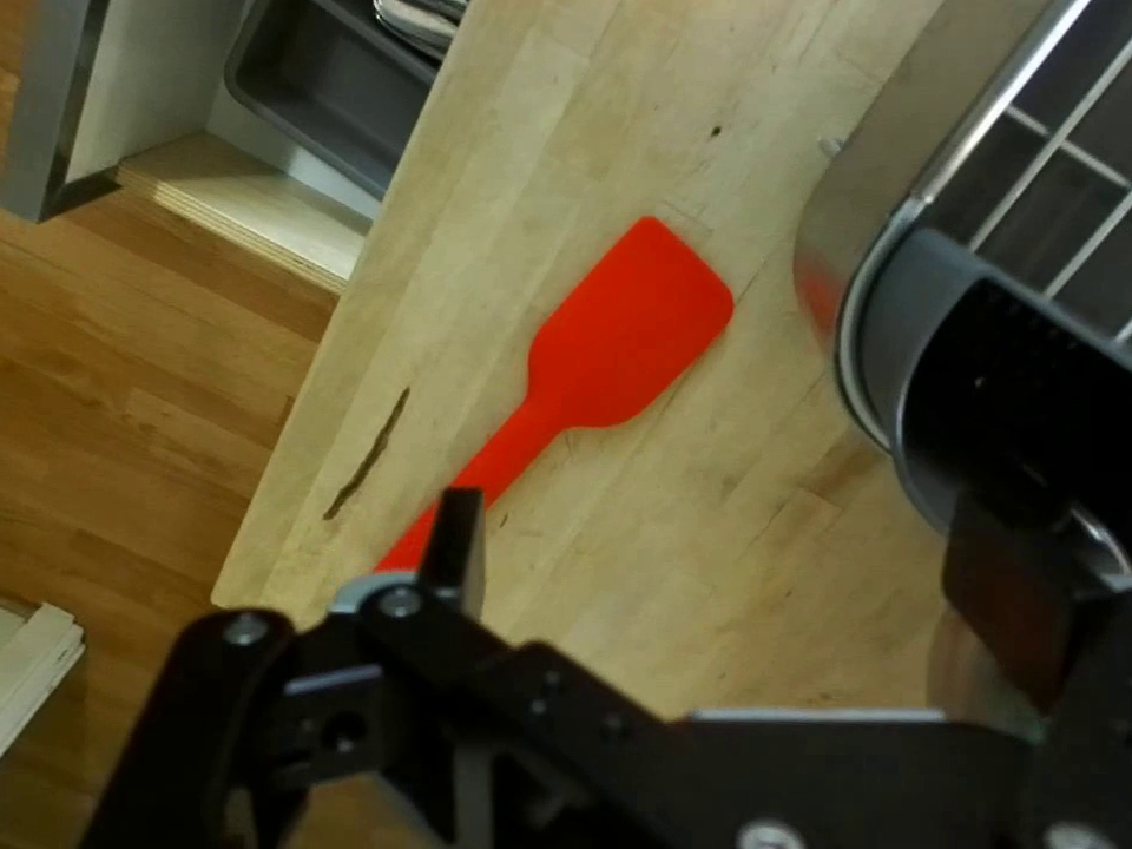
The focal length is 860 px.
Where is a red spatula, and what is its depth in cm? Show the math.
Position in the image: (632, 330)
Opposite edges: (536, 336), (628, 418)
Size in pixels = sqrt((628 - 536)**2 + (418 - 336)**2) = 123 px
True size ~ 5.2 cm
Depth = focal length * true size / size in pixels = 860 * 5.2 / 123 = 36.4 cm
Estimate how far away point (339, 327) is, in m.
0.35
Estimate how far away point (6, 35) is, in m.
1.18
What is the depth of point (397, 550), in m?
0.40
